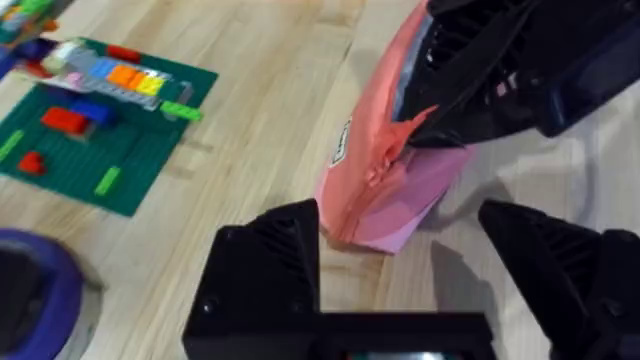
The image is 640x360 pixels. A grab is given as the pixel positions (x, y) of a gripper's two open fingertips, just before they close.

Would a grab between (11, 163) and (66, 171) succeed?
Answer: Yes

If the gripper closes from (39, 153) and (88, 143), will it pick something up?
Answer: No

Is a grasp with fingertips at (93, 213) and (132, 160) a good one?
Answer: Yes

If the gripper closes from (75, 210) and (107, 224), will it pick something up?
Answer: No

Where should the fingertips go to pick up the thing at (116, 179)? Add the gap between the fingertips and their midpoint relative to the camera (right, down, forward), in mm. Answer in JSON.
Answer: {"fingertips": [[98, 180], [129, 191]], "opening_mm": 30, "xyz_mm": [-169, 2, 302]}

